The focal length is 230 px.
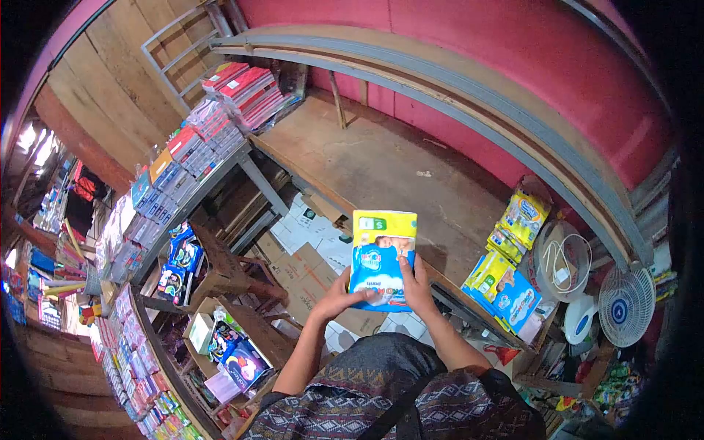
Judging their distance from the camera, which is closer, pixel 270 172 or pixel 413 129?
pixel 413 129

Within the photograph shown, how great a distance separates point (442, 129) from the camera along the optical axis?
2.808 ft

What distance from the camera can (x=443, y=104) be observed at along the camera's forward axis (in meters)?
0.418

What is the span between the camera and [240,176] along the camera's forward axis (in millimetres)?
1551

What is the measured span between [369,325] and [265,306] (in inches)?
27.36

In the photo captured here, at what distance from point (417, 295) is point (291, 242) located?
1325 mm

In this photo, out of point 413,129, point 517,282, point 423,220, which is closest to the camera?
point 517,282

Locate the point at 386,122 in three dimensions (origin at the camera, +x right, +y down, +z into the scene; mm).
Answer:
(199, -450, 958)

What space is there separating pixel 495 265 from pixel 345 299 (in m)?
0.450

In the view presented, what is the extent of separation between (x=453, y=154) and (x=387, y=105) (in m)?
0.378

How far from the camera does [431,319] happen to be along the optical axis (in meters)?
0.394

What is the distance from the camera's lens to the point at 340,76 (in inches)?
39.26

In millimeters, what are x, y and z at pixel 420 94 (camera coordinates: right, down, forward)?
(180, -289, 439)

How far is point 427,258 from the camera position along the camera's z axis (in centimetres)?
72.2

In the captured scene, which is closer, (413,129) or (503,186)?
(503,186)

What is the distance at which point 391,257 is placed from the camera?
447 millimetres

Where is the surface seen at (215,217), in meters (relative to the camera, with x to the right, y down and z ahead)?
(-1.027, -0.013, 1.608)

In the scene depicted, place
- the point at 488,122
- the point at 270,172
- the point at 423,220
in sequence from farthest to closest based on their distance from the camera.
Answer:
the point at 270,172
the point at 423,220
the point at 488,122

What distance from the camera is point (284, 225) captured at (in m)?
1.683

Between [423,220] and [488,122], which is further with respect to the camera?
[423,220]

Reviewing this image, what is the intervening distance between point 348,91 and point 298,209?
1.001 metres

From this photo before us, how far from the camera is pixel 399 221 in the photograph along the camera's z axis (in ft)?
1.570

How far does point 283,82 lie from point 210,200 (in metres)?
1.015
